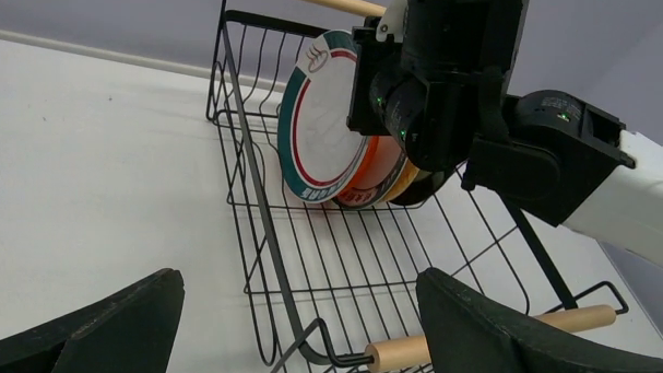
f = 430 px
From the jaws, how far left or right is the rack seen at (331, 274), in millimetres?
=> right 25 millimetres
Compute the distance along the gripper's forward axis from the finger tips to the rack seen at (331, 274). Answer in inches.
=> 8.1 inches
